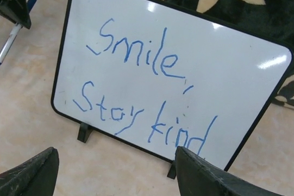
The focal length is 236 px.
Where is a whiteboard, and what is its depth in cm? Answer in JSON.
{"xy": [230, 79], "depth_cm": 29.9}
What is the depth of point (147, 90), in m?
0.337
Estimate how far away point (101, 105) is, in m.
0.367
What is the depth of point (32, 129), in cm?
40.0
